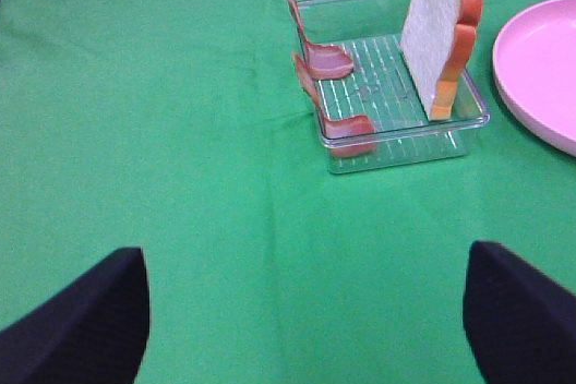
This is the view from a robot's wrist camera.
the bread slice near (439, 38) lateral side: Right.
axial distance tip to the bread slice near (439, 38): 318 mm.
